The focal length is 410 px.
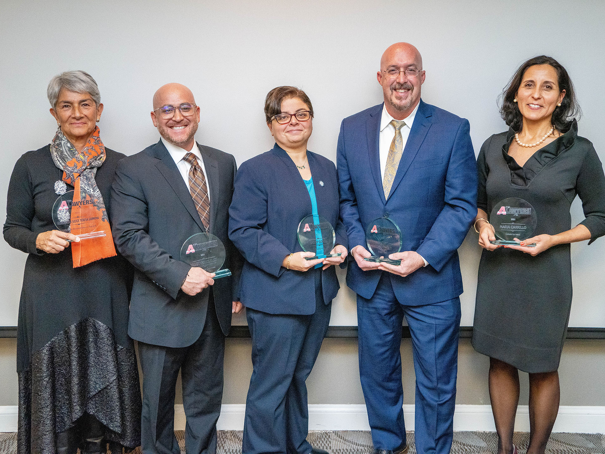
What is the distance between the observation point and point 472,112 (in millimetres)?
2294

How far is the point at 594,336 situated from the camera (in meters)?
2.35

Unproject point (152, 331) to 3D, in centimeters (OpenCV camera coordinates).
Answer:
(-68, 47, 187)

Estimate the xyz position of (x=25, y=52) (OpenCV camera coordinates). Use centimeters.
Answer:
(-151, -95, 227)

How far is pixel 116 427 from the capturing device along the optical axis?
6.54 feet

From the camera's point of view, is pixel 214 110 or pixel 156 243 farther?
pixel 214 110

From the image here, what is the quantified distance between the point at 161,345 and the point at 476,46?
225cm

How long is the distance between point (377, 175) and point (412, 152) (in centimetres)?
20

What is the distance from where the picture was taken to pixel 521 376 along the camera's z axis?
8.01 ft

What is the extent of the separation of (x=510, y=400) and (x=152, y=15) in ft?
9.12

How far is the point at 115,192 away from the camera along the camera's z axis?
1886 mm

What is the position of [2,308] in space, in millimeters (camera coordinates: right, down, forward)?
(-1725, 466, 2380)

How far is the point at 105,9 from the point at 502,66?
2200 mm

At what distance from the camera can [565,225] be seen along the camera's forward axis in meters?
1.93

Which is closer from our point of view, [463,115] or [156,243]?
[156,243]

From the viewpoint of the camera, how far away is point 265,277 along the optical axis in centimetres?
193

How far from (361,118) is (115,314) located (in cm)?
155

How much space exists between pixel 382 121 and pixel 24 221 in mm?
1785

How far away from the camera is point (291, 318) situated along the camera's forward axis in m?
1.92

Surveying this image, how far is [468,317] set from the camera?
2405 millimetres
